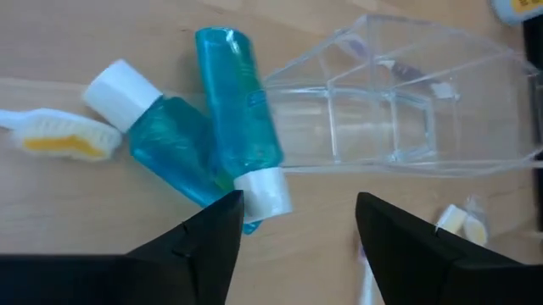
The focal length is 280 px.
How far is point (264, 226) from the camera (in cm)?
15.9
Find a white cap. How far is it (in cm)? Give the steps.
Pixel: (121, 94)
Edge pixels: (98, 76), (142, 115)
Apparent span = sqrt((142 - 98)^2 + (115 - 76)^2) = 59 px
Physical span: about 2.2 cm
Depth = focal length * physical span / apparent span = 280 * 2.2 / 59 = 10.4 cm
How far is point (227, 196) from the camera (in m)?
0.099
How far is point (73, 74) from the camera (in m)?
0.115
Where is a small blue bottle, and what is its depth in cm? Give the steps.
Pixel: (168, 130)
Edge pixels: (94, 80), (232, 184)
Apparent span = sqrt((232 - 94)^2 + (184 - 80)^2) = 173 px
Physical span: about 6.8 cm
Depth = focal length * physical span / apparent span = 280 * 6.8 / 173 = 11.0 cm
